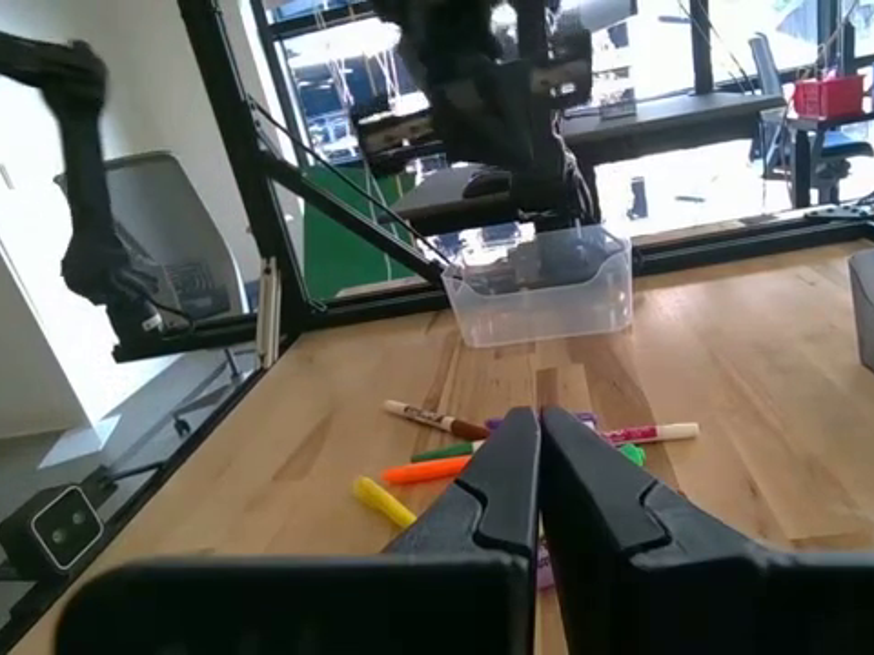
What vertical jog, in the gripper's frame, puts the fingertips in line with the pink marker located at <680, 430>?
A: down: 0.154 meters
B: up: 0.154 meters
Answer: A
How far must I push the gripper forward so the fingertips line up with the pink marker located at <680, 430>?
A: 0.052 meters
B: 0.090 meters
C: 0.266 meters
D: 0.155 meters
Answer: C
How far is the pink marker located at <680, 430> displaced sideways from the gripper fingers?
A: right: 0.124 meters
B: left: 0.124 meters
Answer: A
